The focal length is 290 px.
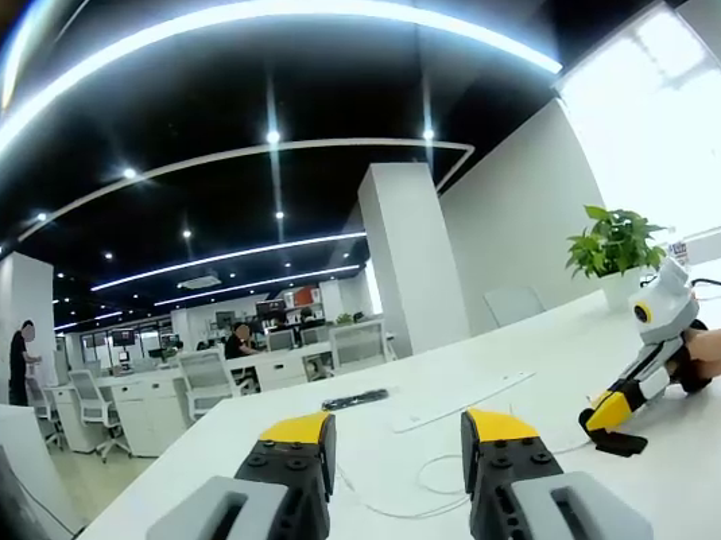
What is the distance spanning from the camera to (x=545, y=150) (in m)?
2.159

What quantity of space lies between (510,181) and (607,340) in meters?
2.777

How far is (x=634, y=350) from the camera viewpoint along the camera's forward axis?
0.316 m

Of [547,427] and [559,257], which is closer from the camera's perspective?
[547,427]

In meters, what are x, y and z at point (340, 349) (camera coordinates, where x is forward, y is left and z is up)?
(2.148, 0.163, -0.610)

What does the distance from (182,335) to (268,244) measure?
2.931 meters

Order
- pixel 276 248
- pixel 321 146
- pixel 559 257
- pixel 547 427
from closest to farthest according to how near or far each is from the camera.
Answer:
pixel 547 427 → pixel 559 257 → pixel 321 146 → pixel 276 248

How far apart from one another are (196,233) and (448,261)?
375.6 cm

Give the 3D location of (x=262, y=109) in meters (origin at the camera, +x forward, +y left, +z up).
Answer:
(2.259, 0.953, 1.491)

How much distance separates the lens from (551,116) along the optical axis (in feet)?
6.446

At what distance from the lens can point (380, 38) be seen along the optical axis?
166.1 cm

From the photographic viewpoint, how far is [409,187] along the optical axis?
3.050 metres

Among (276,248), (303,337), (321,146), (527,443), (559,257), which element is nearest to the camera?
(527,443)

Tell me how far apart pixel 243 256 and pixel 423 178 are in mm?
3551

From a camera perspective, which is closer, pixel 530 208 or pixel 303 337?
pixel 530 208

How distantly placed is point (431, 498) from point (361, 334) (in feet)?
6.713

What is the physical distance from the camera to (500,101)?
2310 mm

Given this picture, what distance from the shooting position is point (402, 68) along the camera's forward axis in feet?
6.513

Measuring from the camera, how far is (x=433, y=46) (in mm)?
1728

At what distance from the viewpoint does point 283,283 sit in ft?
18.603

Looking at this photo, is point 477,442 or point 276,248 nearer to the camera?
point 477,442

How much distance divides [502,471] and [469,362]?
0.696 m

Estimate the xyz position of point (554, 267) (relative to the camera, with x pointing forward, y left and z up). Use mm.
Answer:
(2320, -1876, 47)
